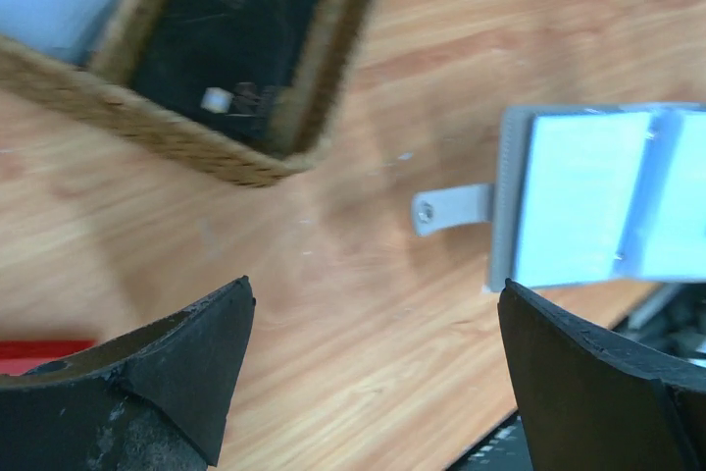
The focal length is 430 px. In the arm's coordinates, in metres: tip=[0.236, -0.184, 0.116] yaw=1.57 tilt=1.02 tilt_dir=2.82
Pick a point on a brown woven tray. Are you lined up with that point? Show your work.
Brown woven tray: at (85, 93)
Going straight down, the gripper lands at: (290, 277)
Gap right in the picture ≈ -0.095 m
Gap up in the picture ≈ 0.069 m
Picture right, in the arm's axes = (cos(yaw), sin(yaw)) = (cos(1.57), sin(1.57)) = (0.001, 1.000)
Picture up, in the arm's axes = (-sin(yaw), cos(yaw)) = (-1.000, 0.001)
Move = gap right × picture right + gap up × picture up = -0.095 × (0.001, 1.000) + 0.069 × (-1.000, 0.001) = (-0.069, -0.095) m
Target = tip + move = (0.236, -0.184) + (-0.069, -0.095) = (0.167, -0.279) m
Length of the move = √((-0.069)² + (-0.095)²) = 0.117 m
Lined up (within 0.02 m)? 0.117 ≥ 0.02, so no
